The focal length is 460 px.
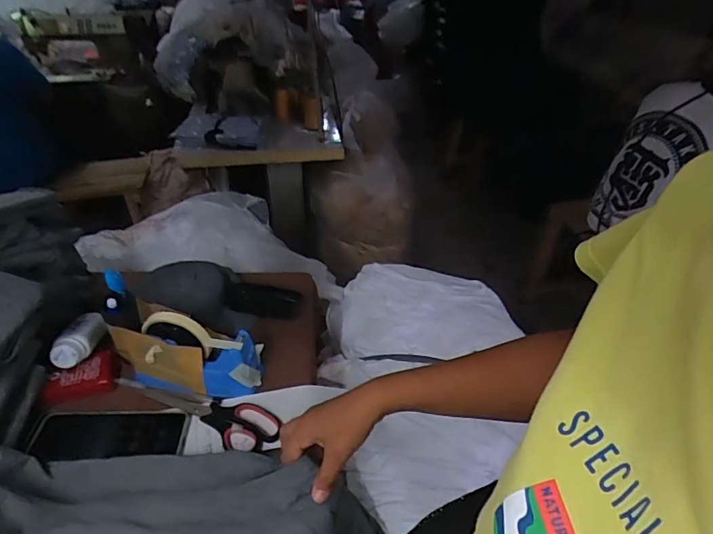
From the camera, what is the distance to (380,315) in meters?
0.87

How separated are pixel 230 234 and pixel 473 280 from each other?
535 millimetres

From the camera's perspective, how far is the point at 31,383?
551 millimetres

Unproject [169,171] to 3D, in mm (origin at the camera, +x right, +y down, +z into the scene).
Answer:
(-724, -369, 1792)

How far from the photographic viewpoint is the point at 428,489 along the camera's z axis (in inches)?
26.39

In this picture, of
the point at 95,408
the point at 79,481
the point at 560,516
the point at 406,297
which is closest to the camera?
the point at 560,516

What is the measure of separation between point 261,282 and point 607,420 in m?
0.61

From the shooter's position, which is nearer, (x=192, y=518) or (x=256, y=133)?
(x=192, y=518)

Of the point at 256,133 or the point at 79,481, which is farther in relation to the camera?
the point at 256,133

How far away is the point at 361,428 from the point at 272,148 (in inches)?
43.63

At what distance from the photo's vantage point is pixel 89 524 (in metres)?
0.43

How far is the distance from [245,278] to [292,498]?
38.6 cm

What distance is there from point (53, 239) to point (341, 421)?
46.1 cm

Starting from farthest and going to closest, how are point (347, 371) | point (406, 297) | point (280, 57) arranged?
point (280, 57)
point (406, 297)
point (347, 371)

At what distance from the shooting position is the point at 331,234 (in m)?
1.51

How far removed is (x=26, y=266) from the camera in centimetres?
56.1

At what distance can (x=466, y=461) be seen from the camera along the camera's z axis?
0.68 m

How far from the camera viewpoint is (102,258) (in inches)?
33.73

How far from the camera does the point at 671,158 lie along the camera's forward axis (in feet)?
3.73

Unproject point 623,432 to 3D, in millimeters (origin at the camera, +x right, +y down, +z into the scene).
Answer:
(114, 71, 198)

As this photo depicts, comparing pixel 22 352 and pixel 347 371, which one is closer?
pixel 22 352

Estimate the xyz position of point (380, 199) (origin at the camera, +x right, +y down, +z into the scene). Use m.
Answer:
(0.071, -0.200, 1.371)

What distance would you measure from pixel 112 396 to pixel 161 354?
86 millimetres
